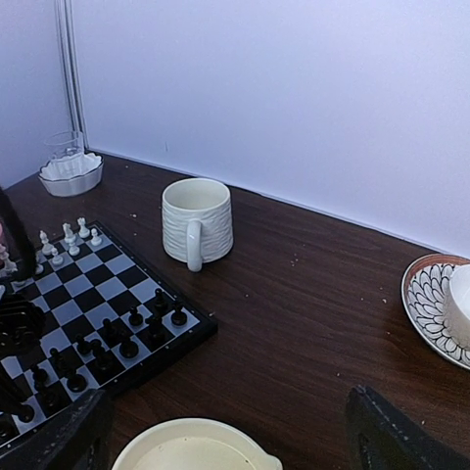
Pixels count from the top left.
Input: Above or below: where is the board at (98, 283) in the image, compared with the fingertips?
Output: Above
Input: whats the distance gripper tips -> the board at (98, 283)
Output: 13.5 inches
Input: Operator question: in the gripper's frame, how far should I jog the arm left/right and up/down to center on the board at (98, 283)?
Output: Left by 6.3 inches / down by 5.1 inches
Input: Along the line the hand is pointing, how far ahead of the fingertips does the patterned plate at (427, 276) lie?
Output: 11.0 inches
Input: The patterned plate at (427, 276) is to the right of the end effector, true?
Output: Yes
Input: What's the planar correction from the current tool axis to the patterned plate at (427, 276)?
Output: Right by 11.0 inches / down by 5.0 inches
